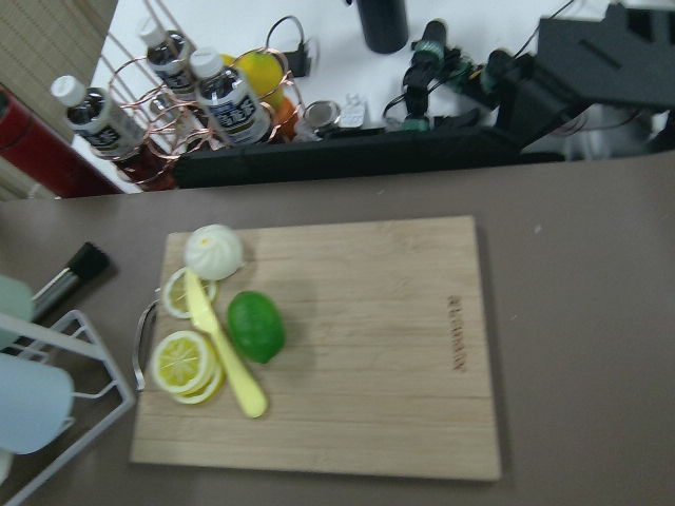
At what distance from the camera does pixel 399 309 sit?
464mm

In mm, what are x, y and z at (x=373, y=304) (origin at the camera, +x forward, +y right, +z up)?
(472, 34, -46)

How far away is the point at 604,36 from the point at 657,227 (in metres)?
0.217

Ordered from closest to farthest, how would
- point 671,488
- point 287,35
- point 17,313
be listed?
point 671,488 → point 17,313 → point 287,35

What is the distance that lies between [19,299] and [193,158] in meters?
0.228

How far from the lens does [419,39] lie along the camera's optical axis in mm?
689

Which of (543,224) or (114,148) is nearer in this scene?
(543,224)

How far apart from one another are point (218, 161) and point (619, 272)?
0.426 m

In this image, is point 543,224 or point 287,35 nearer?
point 543,224

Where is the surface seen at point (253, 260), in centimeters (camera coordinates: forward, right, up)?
(51.9, -8.9, -0.5)

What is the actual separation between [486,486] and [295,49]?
621 millimetres

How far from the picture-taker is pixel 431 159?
525mm

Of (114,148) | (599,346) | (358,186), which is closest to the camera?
(599,346)

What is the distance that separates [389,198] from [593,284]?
0.701ft

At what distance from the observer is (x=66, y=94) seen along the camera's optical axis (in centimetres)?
54.6

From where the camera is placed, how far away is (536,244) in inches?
18.57

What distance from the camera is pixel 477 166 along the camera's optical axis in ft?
1.730

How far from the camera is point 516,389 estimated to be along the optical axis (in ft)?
1.389

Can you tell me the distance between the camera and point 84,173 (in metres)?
0.632

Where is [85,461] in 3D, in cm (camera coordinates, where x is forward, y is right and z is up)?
(48.4, -25.0, -20.4)

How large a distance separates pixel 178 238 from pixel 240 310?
0.156 metres

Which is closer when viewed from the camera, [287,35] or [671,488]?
[671,488]

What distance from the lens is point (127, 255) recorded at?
22.72 inches
